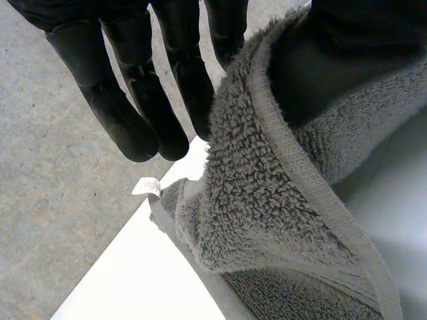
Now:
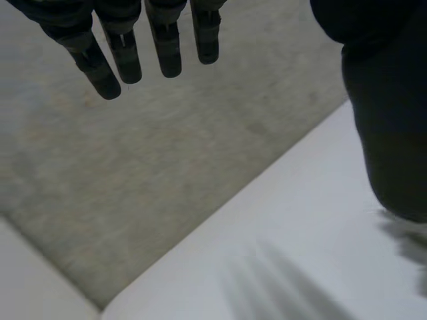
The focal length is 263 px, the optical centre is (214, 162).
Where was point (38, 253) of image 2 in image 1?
out of view
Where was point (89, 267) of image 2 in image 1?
out of view
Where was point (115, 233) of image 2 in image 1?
[16, 266]
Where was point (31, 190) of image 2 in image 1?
out of view
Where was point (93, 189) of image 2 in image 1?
out of view
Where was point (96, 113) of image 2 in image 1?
out of view
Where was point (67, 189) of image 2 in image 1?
out of view
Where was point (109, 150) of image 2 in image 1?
out of view
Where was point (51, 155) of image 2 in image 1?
out of view
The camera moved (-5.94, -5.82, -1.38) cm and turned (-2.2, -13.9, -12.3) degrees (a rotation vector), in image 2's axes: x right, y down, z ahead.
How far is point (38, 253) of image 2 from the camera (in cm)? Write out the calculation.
Match in image 1: out of view, so can't triangulate
Depth by eye: about 60.7 cm
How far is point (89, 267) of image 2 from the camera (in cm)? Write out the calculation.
Match in image 1: out of view, so can't triangulate
Depth by eye: about 63.8 cm
